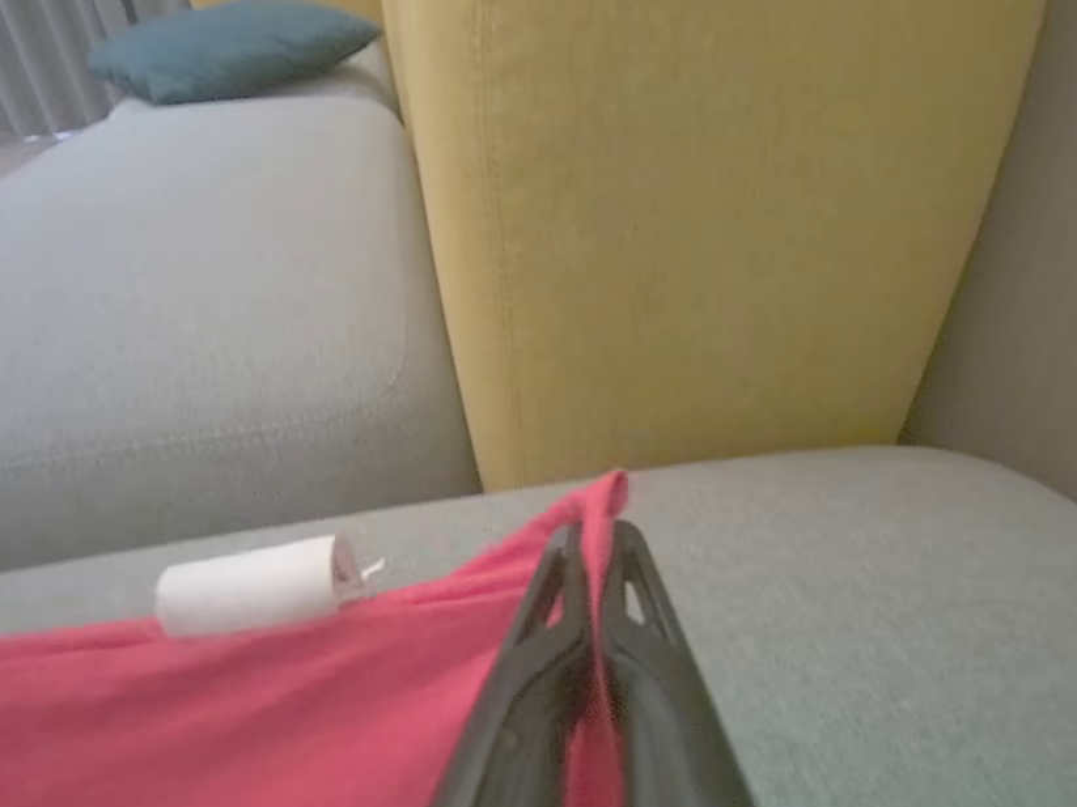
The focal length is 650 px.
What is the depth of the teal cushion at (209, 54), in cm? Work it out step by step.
Real size ~ 52.4 cm
Opposite edges: (103, 78), (366, 21)
Size in pixels = sqrt((366 - 103)**2 + (78 - 21)**2) = 269 px
Distance = focal length * real size / size in pixels = 650 * 52.4 / 269 = 126.6 cm
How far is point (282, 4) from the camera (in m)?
1.310
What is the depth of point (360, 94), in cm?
124.1
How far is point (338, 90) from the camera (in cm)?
125.1
